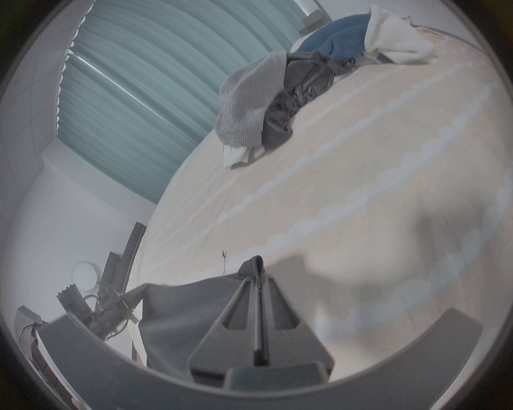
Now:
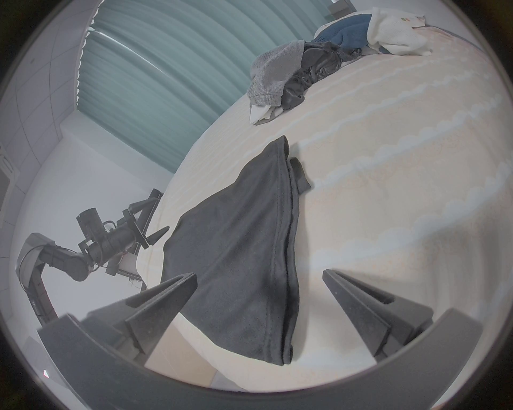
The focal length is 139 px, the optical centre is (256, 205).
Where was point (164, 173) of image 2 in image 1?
[147, 204]
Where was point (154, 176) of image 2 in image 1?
[136, 208]
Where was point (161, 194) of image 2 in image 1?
[143, 229]
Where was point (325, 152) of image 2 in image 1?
[347, 260]
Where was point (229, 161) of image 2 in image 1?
[202, 221]
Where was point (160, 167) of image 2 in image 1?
[142, 198]
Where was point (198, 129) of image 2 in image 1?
[177, 158]
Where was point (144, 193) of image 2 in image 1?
[127, 227]
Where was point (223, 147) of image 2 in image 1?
[197, 193]
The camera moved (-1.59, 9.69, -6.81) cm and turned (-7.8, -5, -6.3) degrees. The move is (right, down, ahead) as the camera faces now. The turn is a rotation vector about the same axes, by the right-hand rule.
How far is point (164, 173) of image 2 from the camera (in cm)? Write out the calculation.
Same point in image 1: (147, 204)
Lens distortion: too large to triangulate
Depth by eye ≈ 236.7 cm
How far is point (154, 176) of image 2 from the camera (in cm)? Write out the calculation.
Same point in image 1: (136, 208)
Lens distortion: too large to triangulate
Depth by eye ≈ 219.2 cm
